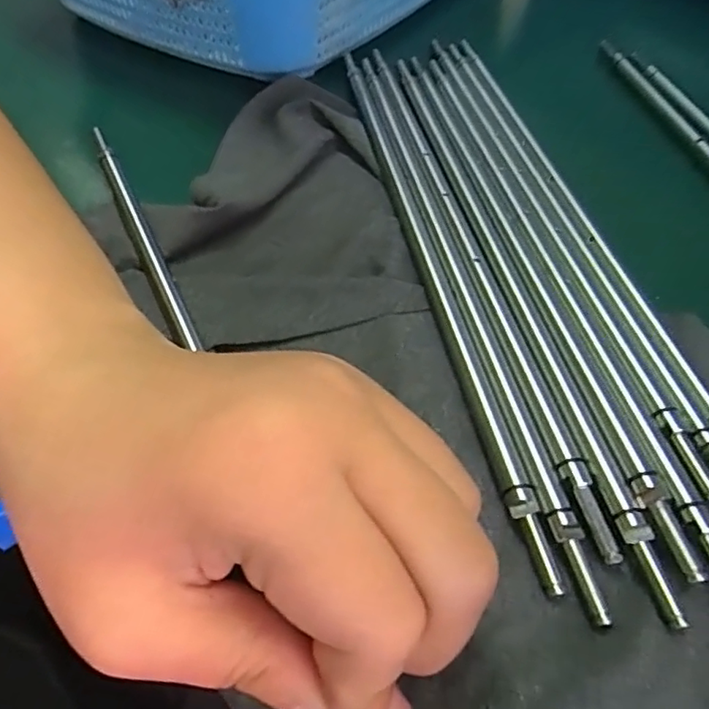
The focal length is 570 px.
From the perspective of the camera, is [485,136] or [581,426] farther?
[485,136]

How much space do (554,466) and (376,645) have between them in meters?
0.080

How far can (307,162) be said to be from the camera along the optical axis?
252 mm

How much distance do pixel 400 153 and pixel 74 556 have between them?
0.201 m

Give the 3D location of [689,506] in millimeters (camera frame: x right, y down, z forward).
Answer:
(84, 38, 144)

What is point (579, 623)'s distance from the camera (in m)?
0.135

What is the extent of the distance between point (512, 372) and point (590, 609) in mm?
68

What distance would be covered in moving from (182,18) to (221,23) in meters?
0.023

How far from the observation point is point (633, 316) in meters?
0.186

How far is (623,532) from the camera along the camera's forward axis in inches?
5.61

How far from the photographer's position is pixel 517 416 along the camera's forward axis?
0.166m

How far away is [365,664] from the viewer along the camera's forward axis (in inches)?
3.90

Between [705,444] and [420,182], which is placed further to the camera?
[420,182]

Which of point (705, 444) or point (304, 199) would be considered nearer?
point (705, 444)

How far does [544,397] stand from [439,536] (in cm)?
8.0

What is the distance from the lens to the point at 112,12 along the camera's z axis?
1.034 feet

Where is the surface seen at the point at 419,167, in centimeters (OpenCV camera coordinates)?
(2.7, -7.9, 24.1)

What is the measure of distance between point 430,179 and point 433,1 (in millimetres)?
219

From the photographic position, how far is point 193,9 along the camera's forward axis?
281 mm

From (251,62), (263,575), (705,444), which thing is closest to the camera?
(263,575)

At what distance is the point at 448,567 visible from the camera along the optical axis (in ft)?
0.336

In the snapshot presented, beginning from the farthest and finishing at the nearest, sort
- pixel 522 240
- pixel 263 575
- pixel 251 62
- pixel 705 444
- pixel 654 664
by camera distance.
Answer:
pixel 251 62
pixel 522 240
pixel 705 444
pixel 654 664
pixel 263 575

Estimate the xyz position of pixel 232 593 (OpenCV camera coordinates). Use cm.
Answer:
(-2.5, 4.9, 11.9)
